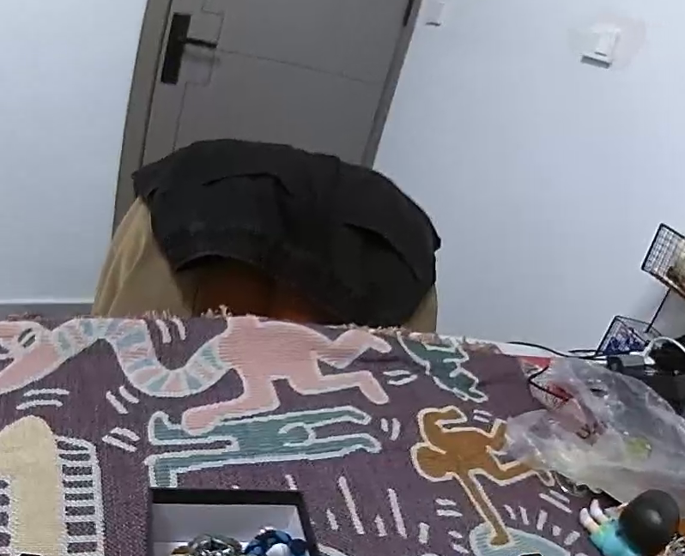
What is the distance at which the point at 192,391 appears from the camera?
0.478 m

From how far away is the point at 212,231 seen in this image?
692mm

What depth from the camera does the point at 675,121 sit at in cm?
91.0

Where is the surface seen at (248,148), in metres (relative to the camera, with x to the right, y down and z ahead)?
(-0.139, -0.205, 0.799)

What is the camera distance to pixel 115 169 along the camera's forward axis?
157.3 cm

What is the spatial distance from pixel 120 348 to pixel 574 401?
50.7 cm

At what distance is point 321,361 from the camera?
0.586 metres

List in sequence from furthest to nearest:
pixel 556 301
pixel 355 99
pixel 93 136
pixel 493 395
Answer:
pixel 355 99, pixel 93 136, pixel 556 301, pixel 493 395

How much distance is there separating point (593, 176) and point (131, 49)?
1302mm

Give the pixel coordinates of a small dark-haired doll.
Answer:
(630, 528)

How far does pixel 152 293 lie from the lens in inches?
26.82

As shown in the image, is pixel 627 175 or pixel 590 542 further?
pixel 627 175

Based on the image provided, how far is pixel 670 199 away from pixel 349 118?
117.6 cm

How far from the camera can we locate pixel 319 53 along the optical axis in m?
1.678

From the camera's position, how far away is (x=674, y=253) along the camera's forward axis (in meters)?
0.811

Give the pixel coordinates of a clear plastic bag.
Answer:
(613, 438)

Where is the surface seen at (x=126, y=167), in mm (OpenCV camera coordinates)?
(-670, -380, 1578)

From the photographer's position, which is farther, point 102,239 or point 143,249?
point 102,239

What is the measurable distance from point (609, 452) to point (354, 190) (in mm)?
541
